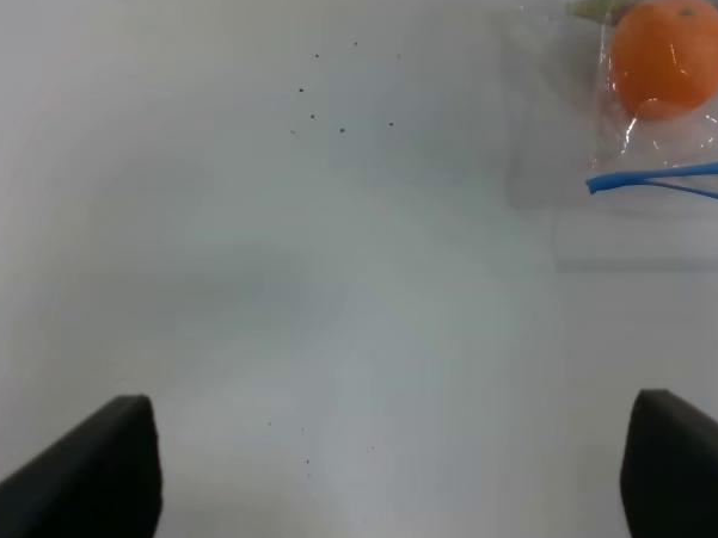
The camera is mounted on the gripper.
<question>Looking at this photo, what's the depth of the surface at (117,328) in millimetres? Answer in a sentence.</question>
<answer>It's 386 millimetres away.</answer>
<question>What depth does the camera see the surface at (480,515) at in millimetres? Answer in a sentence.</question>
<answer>The camera is 330 millimetres from the surface at (480,515).</answer>
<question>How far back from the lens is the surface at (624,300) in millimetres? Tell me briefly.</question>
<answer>Maybe 401 millimetres.</answer>
